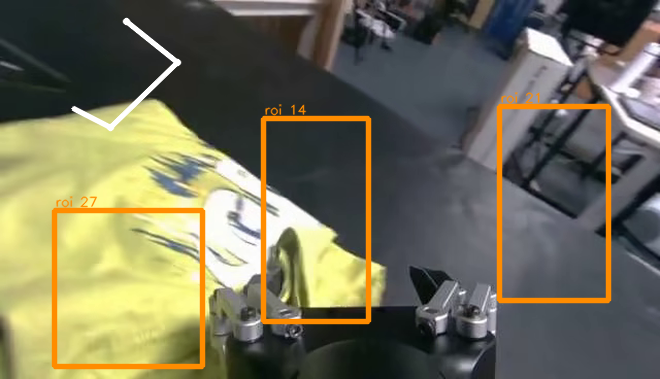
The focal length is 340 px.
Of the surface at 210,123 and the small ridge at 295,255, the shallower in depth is the small ridge at 295,255.
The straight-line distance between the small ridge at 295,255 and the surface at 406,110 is 268.9cm.
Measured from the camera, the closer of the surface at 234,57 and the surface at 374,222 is the surface at 374,222.
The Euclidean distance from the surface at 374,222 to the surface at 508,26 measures 757.0cm.
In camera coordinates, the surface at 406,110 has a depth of 273.5cm.
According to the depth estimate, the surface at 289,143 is 39.5cm from the camera.
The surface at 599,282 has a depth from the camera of 37.3cm.
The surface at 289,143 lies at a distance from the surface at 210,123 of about 9.0cm.
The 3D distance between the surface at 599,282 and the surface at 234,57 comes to 56.7cm.
